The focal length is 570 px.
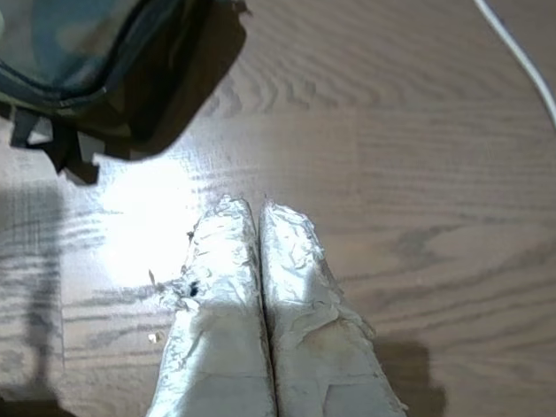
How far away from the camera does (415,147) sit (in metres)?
0.629

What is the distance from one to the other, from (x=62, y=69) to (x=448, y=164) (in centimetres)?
39.7

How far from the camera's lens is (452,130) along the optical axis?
63.3 centimetres

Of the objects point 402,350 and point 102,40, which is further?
point 402,350

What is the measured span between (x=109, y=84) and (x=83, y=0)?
0.070m

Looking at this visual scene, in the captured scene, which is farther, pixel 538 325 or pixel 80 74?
pixel 538 325

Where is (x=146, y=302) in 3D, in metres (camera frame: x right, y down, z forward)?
(-0.141, 0.101, 0.592)

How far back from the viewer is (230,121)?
0.623 metres

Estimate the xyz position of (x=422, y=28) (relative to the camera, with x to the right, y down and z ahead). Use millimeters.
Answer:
(150, -189, 646)

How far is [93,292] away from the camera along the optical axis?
59.0cm

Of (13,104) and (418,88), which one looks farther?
(418,88)

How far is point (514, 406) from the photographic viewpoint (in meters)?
0.601

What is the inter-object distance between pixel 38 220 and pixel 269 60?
305mm

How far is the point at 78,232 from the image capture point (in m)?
0.597

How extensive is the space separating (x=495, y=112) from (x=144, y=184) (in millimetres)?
377

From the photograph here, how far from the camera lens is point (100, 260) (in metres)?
0.595

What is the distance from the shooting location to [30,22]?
0.453m

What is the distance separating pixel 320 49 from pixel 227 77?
0.103 metres

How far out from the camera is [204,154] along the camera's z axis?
0.617 meters

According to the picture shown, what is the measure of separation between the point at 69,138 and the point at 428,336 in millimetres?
419

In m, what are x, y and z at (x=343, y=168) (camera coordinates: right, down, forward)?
(0.067, -0.040, 0.622)
